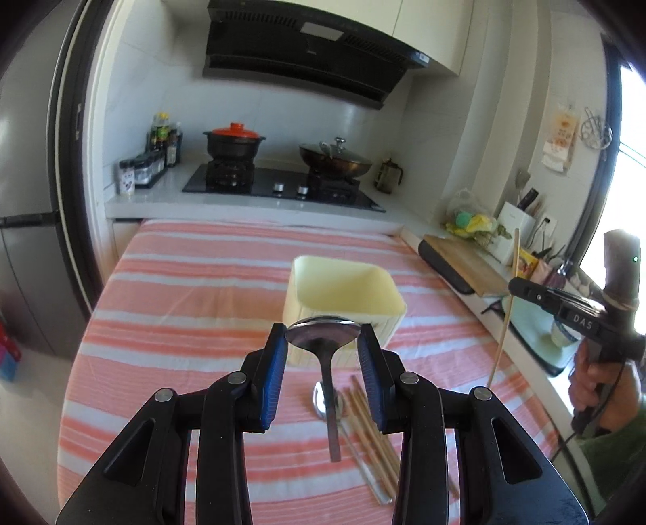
Input: Estimate, in the real 3D scene, the distance from the point at (424, 133) to the point at (136, 305). [millimetres]
Output: 1312
Input: From where the camera is, is the point at (411, 353) the more distant one compared to the point at (120, 212)?
Output: no
Input: the point at (120, 375) further than 100mm from cam
Output: yes
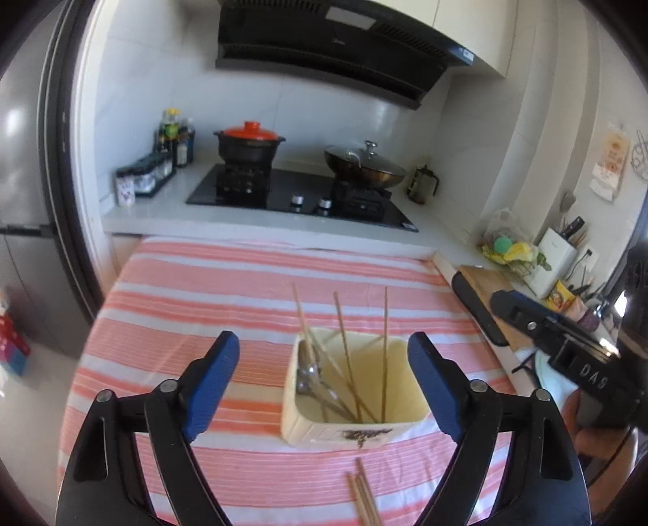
Input: Estimate, in the real 3D scene, the distance from the point at (166, 450) to the point at (465, 81). [millimetres]
Output: 1389
Input: From where the camera is, is the point at (166, 450) the more distant one compared to the point at (234, 185)?
Output: no
Input: the point at (465, 81) further than 340mm from cam
Output: yes
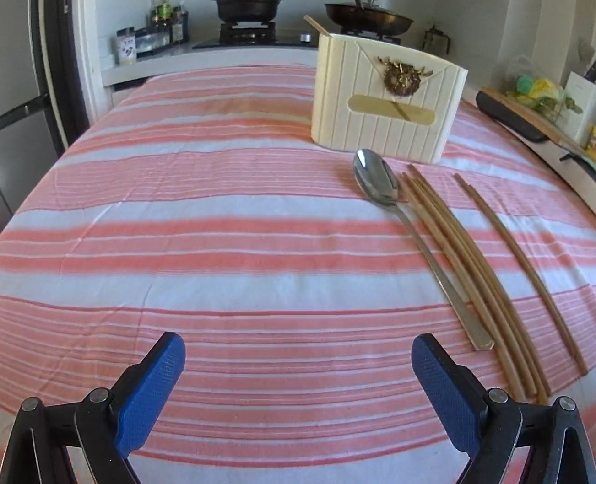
Input: Estimate, in the real 3D scene, the distance from the point at (262, 136) to the point at (306, 419). [millimetres]
Output: 283
Input: From where the camera is, is the point at (306, 419) the more distant one compared to the point at (262, 290)?
Output: no
Input: the point at (262, 136) further than 600mm from cam
Output: no
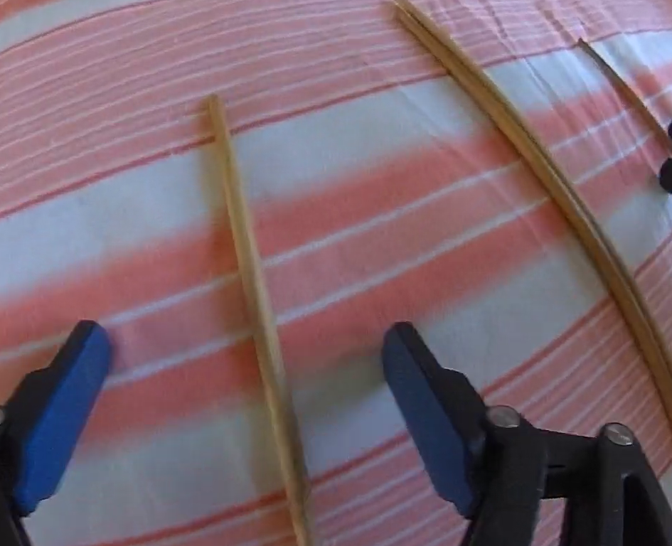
Input: Estimate, in the real 3D scene, the distance from the point at (153, 254) to the point at (534, 401). [millimetres]
Output: 128
Input: From where the camera is, is the point at (91, 350) the more distant one compared to the point at (551, 174)?
Output: no
Input: the point at (26, 134) further than 60mm from cam
Output: yes
